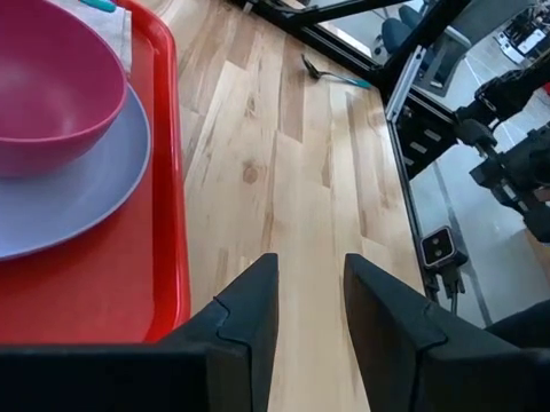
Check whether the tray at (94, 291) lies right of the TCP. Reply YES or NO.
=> NO.
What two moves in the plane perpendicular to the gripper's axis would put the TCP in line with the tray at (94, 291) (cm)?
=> It's 14.4 cm to the left and 8.9 cm down.
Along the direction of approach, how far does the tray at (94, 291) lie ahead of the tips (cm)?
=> Close to 13.0 cm.
